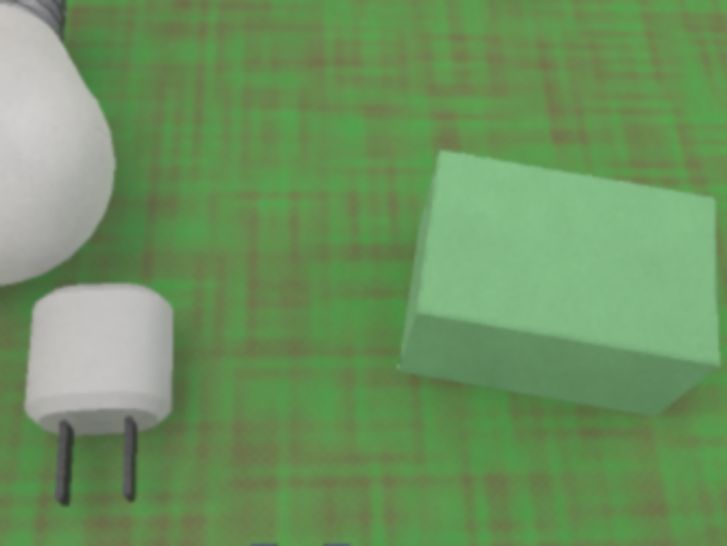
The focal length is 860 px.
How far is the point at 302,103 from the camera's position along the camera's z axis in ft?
0.740

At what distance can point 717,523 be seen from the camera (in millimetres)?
184

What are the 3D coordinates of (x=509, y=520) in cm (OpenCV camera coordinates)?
(3.1, 5.2, 18.1)

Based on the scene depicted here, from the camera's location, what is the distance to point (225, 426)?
0.607 feet

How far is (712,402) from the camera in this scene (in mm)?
196

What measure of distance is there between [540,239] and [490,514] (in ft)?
0.194

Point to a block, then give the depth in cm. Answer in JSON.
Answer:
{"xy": [562, 285], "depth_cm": 16.9}

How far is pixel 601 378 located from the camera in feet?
0.586

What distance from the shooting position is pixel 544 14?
246 millimetres

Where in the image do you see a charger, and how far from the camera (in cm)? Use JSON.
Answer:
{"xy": [99, 370], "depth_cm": 16.6}

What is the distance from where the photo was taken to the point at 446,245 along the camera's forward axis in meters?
0.171

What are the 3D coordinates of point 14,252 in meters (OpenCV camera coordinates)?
(-0.068, -0.004, 0.167)

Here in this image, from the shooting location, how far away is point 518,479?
0.606ft
